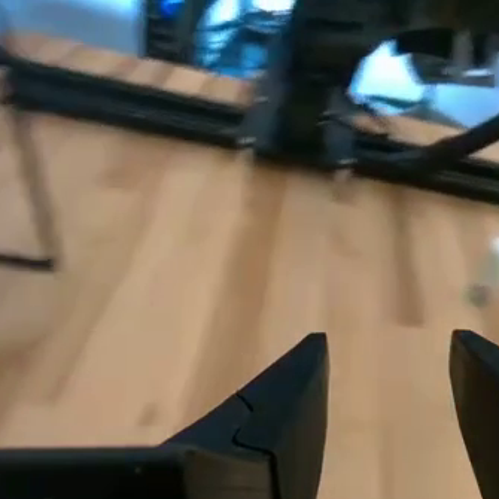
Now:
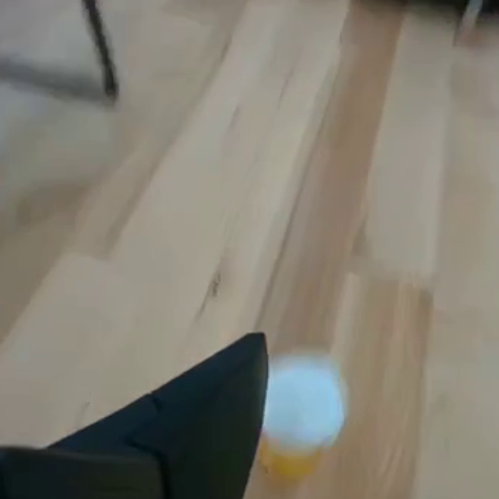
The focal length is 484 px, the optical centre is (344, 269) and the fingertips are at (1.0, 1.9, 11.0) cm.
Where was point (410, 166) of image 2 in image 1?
[298, 306]
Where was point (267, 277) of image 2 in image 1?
[189, 408]
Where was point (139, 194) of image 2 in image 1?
[81, 347]
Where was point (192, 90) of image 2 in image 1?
[122, 253]
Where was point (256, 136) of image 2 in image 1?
[176, 290]
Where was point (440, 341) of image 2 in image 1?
[332, 450]
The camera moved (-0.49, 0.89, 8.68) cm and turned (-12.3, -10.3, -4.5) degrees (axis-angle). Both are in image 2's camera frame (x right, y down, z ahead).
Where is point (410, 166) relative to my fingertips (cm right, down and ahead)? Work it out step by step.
In image 1: (298, 306)
Lens distortion: small
Corrected for the turn = (298, 306) rotated by (12.3, 10.3, 4.5) degrees = (387, 201)
Disparity in y = 201 − 166 = 35 px
Pixels from centre = 201 − 269 = -68 px
Depth = (focal length × move down − pixels from centre × move ahead) / disparity = (484 × 0.89 − (-68) × 8.68) / 35 = (430.76 − (-590.24)) / 35 = 1021 / 35 = 29.2 cm
Right of the camera = (x − centre x) × depth / focal length = (410 − 344) × 29.2 / 484 = 4.0 cm
Down from the camera = (y − centre y) × depth / focal length = (166 − 269) × 29.2 / 484 = -6.2 cm
From the fingertips = (right, down, depth) − fingertips = (4.0, -6.2, 29.2) − (1.0, 1.9, 11.0) = (3.0, -8.1, 18.2) cm
Between the fingers? no
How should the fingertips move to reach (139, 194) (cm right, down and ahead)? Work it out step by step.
In image 1: (81, 347)
Lens distortion: small
Corrected for the turn = (81, 347) rotated by (12.3, 10.3, 4.5) degrees = (185, 224)
Disparity in x = 185 − 139 = 46 px
Pixels from centre = 185 − 344 = -159 px
Depth = (focal length × move right − pixels from centre × move ahead) / disparity = (484 × (-0.49) − (-159) × 8.68) / 46 = (-237.16 − (-1380.12)) / 46 = 1142.96 / 46 = 24.8 cm
Right of the camera = (x − centre x) × depth / focal length = (139 − 344) × 24.8 / 484 = -10.5 cm
Down from the camera = (y − centre y) × depth / focal length = (194 − 269) × 24.8 / 484 = -3.8 cm
From the fingertips = (right, down, depth) − fingertips = (-10.5, -3.8, 24.8) − (1.0, 1.9, 11.0) = (-11.5, -5.7, 13.8) cm
Between the fingers? no
